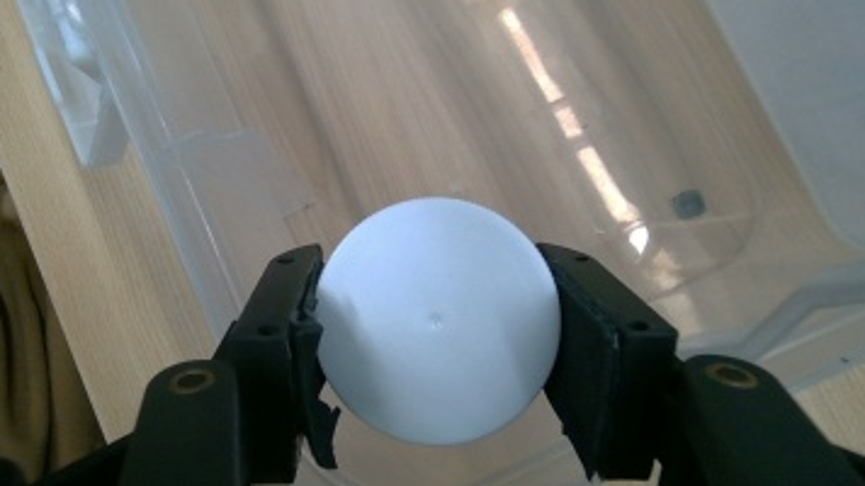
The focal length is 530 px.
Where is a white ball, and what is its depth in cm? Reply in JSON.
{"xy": [438, 297], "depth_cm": 8.6}
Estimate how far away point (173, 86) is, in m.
0.222
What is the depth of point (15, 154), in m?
0.223
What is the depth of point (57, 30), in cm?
11.9
